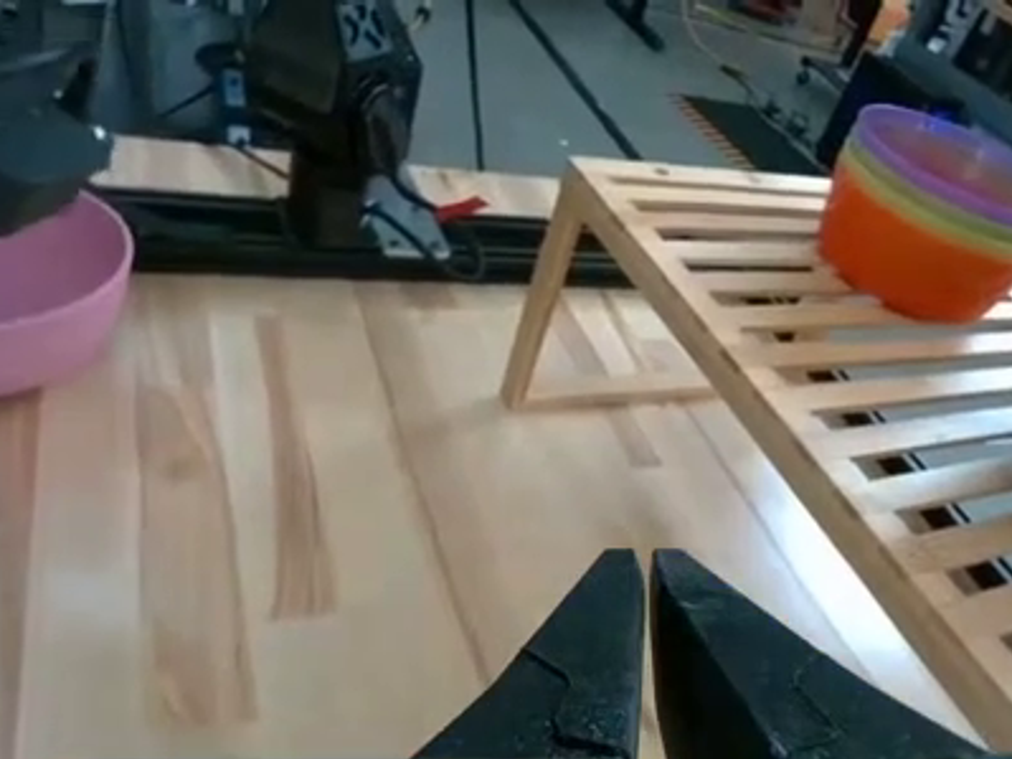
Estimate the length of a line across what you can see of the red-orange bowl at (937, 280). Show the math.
Physical span ≈ 9.5 cm
Opposite edges: (823, 217), (996, 301)
Span in pixels = √((996 - 823)² + (301 - 217)²) = 192 px
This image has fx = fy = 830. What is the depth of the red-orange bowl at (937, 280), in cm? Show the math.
Distance = focal length × physical span / span in pixels = 830 × 9.5 / 192 = 41.1 cm
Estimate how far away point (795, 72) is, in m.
4.982
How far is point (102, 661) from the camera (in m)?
0.345
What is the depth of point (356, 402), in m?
0.506
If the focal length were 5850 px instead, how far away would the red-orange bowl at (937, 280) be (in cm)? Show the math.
Distance = focal length × physical span / span in pixels = 5850 × 9.5 / 192 = 289.5 cm
